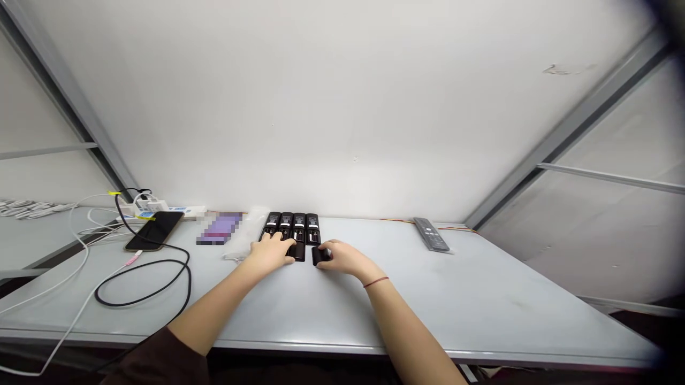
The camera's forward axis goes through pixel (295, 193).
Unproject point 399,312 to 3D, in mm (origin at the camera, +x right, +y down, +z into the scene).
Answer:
(151, 230, 247)

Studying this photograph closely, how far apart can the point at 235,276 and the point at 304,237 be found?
0.23 meters

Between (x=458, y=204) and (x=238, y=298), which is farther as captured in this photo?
(x=458, y=204)

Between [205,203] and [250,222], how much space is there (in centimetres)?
18.5

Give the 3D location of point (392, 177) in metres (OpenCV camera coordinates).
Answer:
(0.317, -0.068, 0.558)

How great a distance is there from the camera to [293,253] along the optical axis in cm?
42.0

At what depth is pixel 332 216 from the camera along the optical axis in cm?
59.7

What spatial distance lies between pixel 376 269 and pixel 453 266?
27.6 centimetres

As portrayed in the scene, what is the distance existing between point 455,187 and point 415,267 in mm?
364

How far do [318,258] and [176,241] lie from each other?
1.234 feet

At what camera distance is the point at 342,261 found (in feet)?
1.05

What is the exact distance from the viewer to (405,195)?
57.3 centimetres

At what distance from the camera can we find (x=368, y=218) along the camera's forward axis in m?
0.60

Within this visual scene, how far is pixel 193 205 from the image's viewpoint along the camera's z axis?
1.874 ft

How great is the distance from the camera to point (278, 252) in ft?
1.06

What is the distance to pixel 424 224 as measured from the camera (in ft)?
1.79

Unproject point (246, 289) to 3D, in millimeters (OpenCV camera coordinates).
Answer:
(-77, 198, 263)

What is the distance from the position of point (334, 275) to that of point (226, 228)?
1.082ft

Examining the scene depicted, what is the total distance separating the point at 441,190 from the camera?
0.55 m
